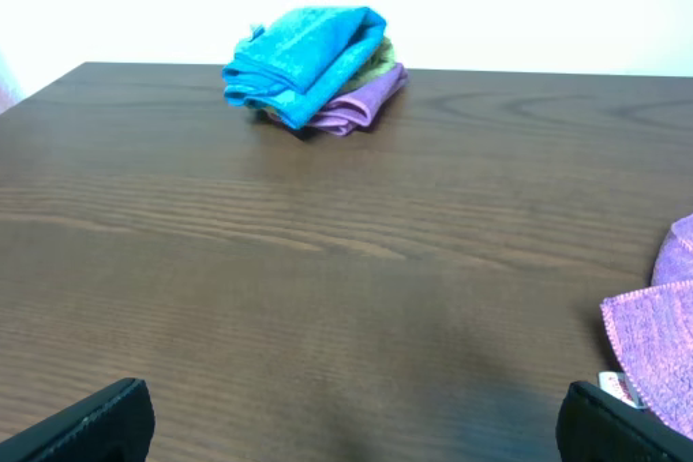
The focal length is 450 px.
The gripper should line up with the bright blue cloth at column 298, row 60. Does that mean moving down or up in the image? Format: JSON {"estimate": "up"}
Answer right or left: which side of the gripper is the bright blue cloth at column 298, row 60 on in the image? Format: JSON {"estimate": "left"}
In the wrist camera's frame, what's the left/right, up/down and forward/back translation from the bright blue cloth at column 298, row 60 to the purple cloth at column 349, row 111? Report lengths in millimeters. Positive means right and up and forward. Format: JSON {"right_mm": 47, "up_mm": -33, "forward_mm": 42}
